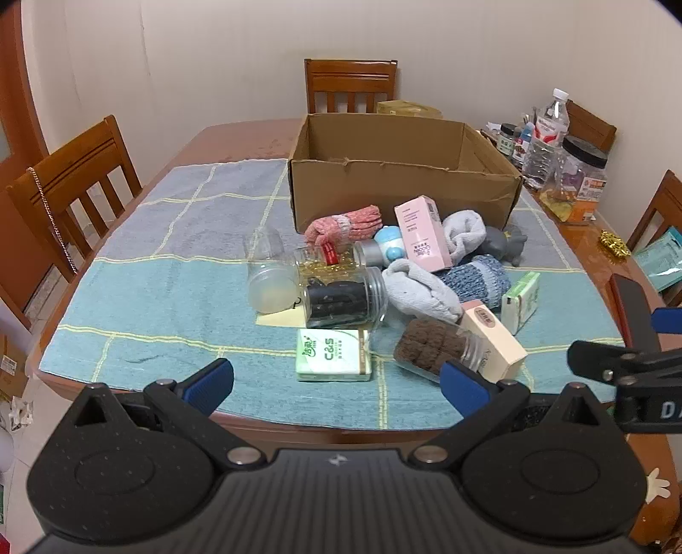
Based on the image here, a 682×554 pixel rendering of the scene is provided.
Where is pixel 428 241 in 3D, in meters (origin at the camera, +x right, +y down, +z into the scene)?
(0.093, -0.046, 0.314)

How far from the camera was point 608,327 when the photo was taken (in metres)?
0.293

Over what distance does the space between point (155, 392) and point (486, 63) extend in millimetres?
1576

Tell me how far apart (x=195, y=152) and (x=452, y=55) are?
45.02 inches

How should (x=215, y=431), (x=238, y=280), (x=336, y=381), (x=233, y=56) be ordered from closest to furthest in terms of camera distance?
1. (x=215, y=431)
2. (x=336, y=381)
3. (x=238, y=280)
4. (x=233, y=56)

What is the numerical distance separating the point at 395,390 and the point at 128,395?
21.9cm

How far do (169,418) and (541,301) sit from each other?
391 mm

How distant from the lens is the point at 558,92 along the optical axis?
407 mm

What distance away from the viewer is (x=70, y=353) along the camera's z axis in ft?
0.879

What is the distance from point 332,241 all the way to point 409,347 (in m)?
0.149

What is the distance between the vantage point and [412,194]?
355 mm

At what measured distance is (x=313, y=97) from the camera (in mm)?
1160

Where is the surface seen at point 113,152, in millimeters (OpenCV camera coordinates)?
(-626, -374, 667)

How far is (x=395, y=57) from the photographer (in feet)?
3.515

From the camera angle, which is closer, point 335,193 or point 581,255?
point 335,193

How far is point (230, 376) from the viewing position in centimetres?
13.3

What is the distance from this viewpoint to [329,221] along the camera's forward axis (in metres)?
0.334

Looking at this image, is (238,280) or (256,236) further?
(256,236)

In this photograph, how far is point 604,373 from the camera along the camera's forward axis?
10.2 centimetres

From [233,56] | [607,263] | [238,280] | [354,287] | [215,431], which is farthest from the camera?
[233,56]

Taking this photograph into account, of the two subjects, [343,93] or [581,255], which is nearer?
[581,255]

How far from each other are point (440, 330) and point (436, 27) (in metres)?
1.364

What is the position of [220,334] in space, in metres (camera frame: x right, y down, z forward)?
(-0.117, 0.048, 0.300)
